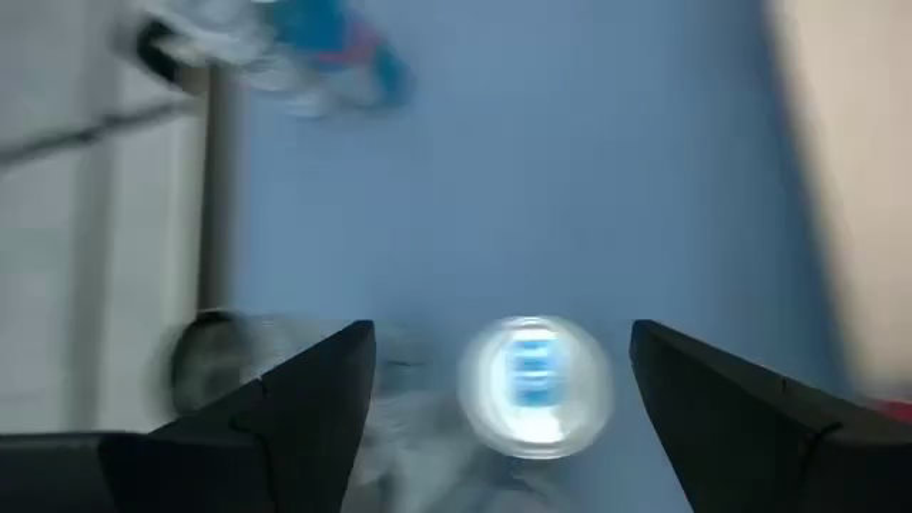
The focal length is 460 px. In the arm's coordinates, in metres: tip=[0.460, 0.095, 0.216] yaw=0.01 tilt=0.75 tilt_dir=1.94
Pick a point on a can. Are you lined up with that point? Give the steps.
Can: pixel (535, 386)
Going straight down, the gripper lands at: (544, 369)
Offset right in the picture ≈ -0.004 m
Offset up in the picture ≈ -0.006 m
Picture right, in the arm's axes = (cos(yaw), sin(yaw)) = (cos(0.01), sin(0.01)) = (1.000, 0.010)
Picture up, in the arm's axes = (-sin(yaw), cos(yaw)) = (-0.010, 1.000)
Move = offset right × picture right + offset up × picture up = -0.004 × (1.000, 0.010) + (-0.006) × (-0.010, 1.000) = (-0.004, -0.006) m
Goal = tip + move = (0.460, 0.095) + (-0.004, -0.006) = (0.456, 0.089) m
Distance to move = √((-0.004)² + (-0.006)²) = 0.007 m
Lined up (within 0.02 m)? 0.007 < 0.02, so yes
